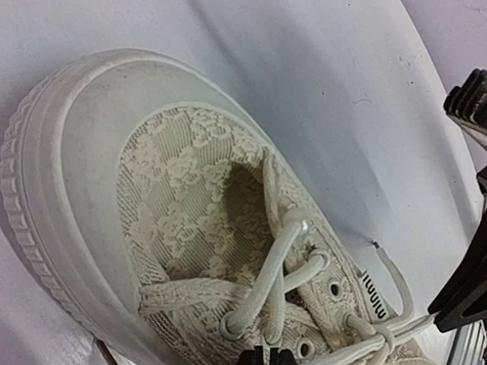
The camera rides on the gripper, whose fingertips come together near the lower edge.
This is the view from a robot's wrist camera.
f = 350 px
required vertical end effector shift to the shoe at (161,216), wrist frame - Up: 3 centimetres
